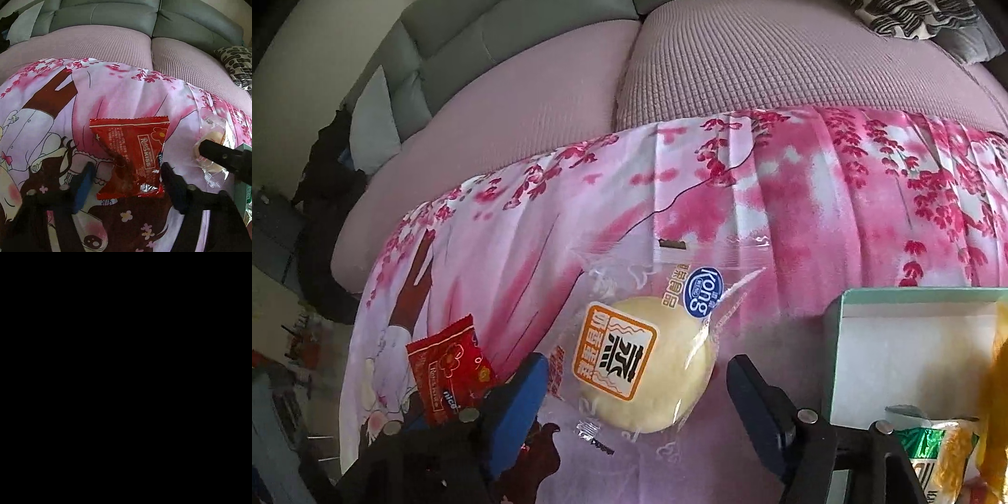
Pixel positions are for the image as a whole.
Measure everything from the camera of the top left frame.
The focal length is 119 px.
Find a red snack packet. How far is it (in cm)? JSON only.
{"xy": [133, 159], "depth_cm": 8.6}
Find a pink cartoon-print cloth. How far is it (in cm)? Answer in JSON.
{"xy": [53, 108], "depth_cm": 13.9}
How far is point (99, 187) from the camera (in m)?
0.11
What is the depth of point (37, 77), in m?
0.17
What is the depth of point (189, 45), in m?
0.49
